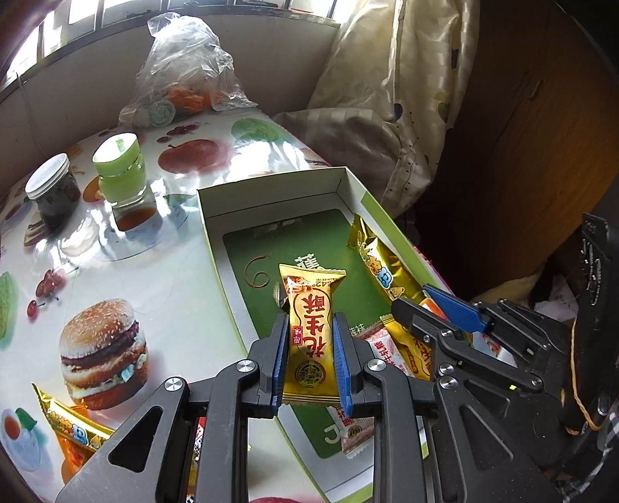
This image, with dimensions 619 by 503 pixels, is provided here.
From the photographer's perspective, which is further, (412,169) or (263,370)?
(412,169)

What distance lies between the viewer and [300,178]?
0.214 metres

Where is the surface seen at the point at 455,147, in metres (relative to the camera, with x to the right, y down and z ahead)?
(0.458, -0.346, 0.571)

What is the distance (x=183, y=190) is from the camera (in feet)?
0.720

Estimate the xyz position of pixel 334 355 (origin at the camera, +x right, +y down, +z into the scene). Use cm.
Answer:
(1.2, 4.3, 10.2)

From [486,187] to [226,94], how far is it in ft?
2.594

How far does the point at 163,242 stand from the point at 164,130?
0.794 ft

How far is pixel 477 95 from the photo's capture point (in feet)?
1.381

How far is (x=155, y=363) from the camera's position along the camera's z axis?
0.128 metres

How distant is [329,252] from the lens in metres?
0.206

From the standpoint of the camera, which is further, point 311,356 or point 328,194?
point 328,194

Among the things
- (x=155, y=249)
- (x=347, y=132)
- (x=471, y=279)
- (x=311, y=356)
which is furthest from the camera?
(x=471, y=279)

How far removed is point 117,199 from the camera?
0.587ft

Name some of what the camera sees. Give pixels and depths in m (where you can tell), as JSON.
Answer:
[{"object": "yellow peanut candy", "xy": [312, 329], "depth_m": 0.111}, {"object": "gold stick pack", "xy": [74, 430]}, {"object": "bench", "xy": [128, 278], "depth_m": 0.155}, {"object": "box", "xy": [271, 189], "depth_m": 0.208}]

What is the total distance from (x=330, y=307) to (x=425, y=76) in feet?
1.868

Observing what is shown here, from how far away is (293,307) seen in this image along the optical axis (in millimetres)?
117

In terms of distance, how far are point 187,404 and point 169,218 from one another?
18.4cm

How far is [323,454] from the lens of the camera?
116mm
